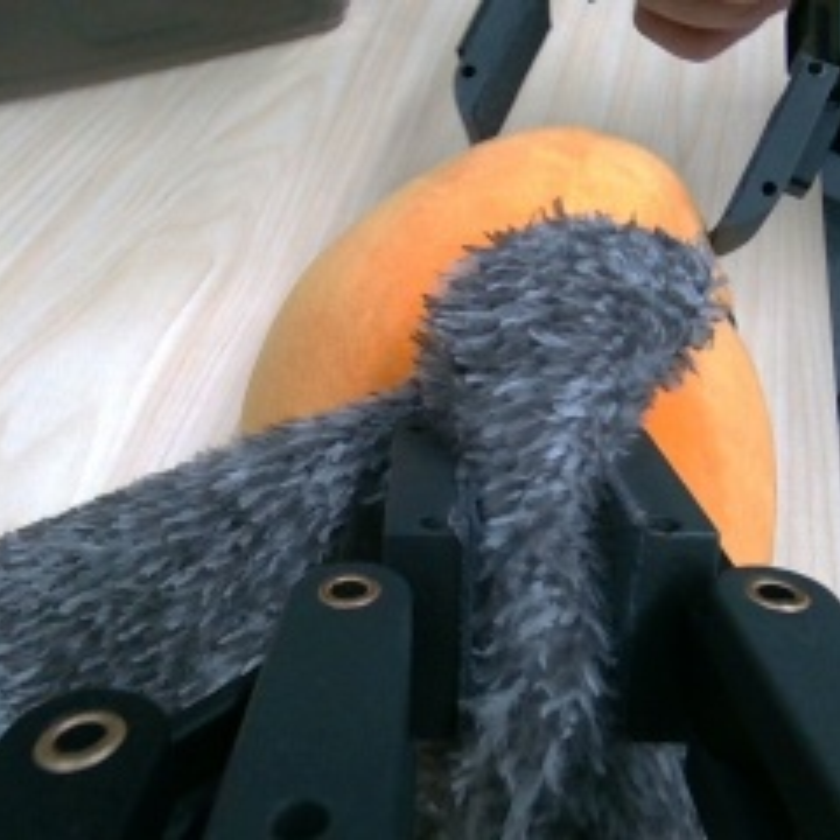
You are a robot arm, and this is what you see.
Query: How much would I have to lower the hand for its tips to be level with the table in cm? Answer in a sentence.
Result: The tool tip's height over the table is 10.5 centimetres.
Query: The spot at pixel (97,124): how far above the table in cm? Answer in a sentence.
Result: Relative to the table, the height of the spot at pixel (97,124) is 0.0 centimetres.
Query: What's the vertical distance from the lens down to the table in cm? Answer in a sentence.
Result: The camera is 20.0 centimetres above the table.
